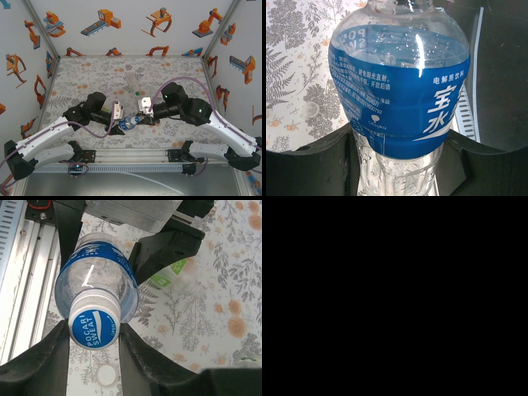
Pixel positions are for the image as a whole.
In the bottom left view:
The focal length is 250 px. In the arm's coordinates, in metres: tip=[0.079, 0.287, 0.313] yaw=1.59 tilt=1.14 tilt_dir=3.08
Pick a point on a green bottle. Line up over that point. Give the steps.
Green bottle: pixel (168, 275)
Going straight down, the gripper lands at: (94, 327)
Gap right in the image ≈ 0.176 m
Gap up in the image ≈ 0.133 m
Image right, in the arm's axes = (cos(yaw), sin(yaw)) = (cos(1.59), sin(1.59)) = (-0.019, 1.000)
Image up, in the arm's axes = (-sin(yaw), cos(yaw)) = (-1.000, -0.019)
Move = gap right × image right + gap up × image up = 0.176 × (-0.019, 1.000) + 0.133 × (-1.000, -0.019) = (-0.136, 0.173) m
Target = tip + move = (0.079, 0.287) + (-0.136, 0.173) = (-0.057, 0.460) m
Length of the move = √((-0.136)² + 0.173²) = 0.220 m
Lined up before the move (within 0.02 m)? 0.220 ≥ 0.02, so no
